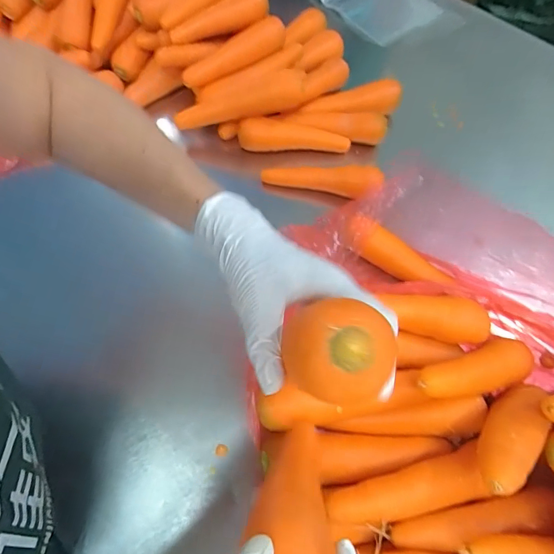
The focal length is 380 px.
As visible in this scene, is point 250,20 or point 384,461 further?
point 250,20

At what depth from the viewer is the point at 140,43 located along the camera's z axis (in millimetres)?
622

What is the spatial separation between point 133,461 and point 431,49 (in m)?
0.86

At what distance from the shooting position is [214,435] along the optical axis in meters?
0.40

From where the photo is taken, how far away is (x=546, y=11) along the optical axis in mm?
2070

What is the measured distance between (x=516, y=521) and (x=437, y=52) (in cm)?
78.3

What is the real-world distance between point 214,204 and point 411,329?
26.0 cm

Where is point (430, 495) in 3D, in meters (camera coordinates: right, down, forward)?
(0.133, 0.189, 0.329)

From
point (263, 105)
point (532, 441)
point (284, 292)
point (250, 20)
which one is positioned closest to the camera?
point (284, 292)

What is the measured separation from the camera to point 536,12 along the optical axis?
209.5 cm

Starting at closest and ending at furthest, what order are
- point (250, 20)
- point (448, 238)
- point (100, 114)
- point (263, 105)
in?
point (100, 114)
point (448, 238)
point (263, 105)
point (250, 20)

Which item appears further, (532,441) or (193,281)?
(193,281)

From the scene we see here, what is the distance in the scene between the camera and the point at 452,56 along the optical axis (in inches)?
29.14

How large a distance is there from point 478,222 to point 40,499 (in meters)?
0.48

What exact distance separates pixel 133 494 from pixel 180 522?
0.05 m

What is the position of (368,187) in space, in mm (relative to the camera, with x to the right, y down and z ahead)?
(127, -125, 529)

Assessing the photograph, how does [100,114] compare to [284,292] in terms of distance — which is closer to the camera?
[284,292]

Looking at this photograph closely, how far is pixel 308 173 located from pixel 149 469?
0.42 m

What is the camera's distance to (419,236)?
1.554ft

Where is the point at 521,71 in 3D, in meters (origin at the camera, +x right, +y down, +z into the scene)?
(0.451, -0.380, 0.701)

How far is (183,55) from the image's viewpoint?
1.933ft

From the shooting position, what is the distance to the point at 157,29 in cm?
59.6

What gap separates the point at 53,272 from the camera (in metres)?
0.64
